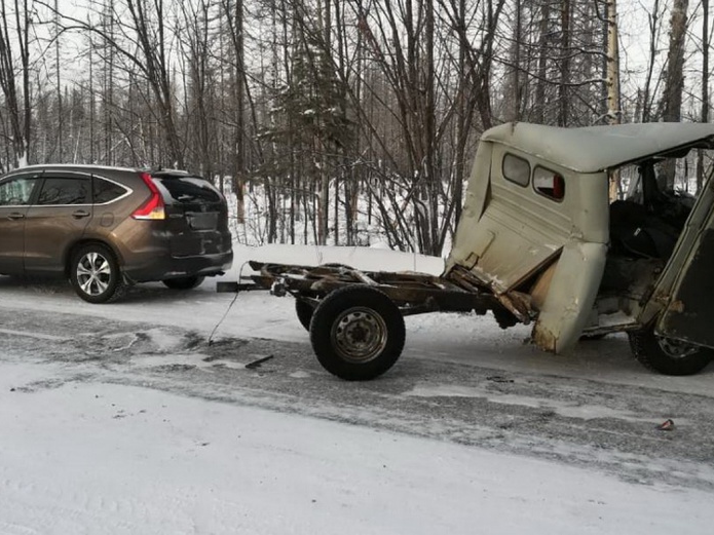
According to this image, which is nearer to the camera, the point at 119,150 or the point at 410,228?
the point at 410,228

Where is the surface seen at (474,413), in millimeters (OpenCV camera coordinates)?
(831, 1035, 4480)

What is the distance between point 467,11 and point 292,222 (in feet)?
32.7

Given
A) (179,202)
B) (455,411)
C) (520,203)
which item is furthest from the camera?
(179,202)

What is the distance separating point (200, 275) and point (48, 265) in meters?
1.98

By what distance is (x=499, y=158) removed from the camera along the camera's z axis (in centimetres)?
588

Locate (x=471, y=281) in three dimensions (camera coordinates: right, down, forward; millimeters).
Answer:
(1059, 134, 5862)

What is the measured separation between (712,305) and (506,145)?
211 cm

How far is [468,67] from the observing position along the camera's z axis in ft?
39.1

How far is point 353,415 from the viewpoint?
4.39 metres

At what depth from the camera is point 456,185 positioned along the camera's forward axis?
1230 cm

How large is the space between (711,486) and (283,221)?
59.1 ft

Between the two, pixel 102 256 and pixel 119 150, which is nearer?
pixel 102 256

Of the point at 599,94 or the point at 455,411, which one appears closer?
the point at 455,411

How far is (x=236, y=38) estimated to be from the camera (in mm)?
18831

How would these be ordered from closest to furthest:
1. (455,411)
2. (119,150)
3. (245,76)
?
(455,411)
(245,76)
(119,150)

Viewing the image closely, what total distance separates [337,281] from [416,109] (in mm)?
7555

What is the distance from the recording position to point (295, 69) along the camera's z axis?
15.7 metres

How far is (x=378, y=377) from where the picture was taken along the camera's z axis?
525 centimetres

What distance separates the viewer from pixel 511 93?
16606mm

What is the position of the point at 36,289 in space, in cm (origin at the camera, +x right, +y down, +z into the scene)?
(-462, 31, 910)

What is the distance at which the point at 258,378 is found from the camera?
5204 millimetres

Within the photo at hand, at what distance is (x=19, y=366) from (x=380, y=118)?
1164 inches
